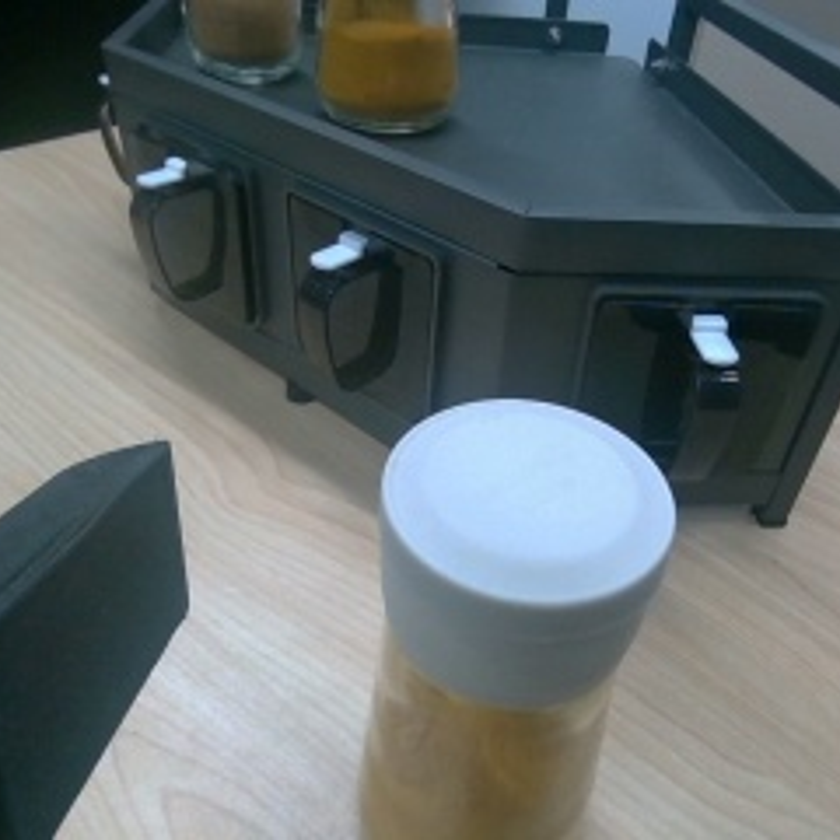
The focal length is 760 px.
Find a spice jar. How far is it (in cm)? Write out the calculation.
Pixel: (526, 502)
Edges: (387, 615), (635, 633)
Apparent size = √((635 − 387)² + (633 − 615)²) = 249 px
True size ≈ 5.5 cm
Distance from the camera = focal length × true size / apparent size = 760 × 5.5 / 249 = 16.8 cm
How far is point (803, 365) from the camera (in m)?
0.320
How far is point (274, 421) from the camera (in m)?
0.416
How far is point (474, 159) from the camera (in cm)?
36.2
